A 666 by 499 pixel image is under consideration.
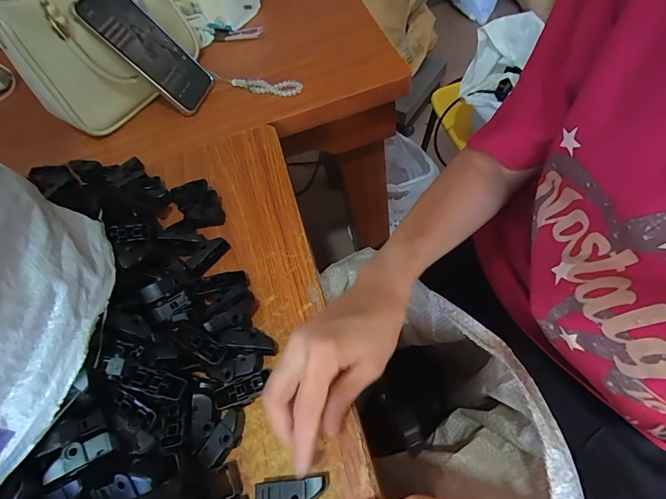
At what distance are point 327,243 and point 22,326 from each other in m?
0.846

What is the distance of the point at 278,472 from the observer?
275 millimetres

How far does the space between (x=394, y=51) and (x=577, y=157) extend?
0.360m

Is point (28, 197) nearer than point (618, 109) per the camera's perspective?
No

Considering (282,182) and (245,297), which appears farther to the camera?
(282,182)

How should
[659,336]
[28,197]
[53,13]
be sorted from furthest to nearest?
[53,13] → [28,197] → [659,336]

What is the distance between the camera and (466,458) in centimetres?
37.1

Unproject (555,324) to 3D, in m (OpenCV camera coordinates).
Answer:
(0.170, 0.057, 0.276)

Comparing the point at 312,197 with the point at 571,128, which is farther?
the point at 312,197

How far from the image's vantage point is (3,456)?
9.04 inches

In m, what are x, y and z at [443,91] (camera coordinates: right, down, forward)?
(0.268, -0.382, 0.876)

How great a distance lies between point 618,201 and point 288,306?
262mm

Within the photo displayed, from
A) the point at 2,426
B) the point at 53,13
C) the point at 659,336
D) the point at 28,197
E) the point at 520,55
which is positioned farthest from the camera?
the point at 520,55

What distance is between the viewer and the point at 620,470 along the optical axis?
318 millimetres

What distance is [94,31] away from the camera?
17.19 inches

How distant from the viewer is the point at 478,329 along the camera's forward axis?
1.121 ft

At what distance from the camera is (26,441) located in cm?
23.8

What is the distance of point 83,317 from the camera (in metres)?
0.273

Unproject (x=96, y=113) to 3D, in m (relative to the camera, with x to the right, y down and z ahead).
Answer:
(-0.328, -0.188, 0.501)

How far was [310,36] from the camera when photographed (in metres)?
0.554

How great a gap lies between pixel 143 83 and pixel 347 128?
29.8cm

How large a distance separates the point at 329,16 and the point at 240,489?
24.59 inches

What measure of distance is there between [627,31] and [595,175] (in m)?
0.080
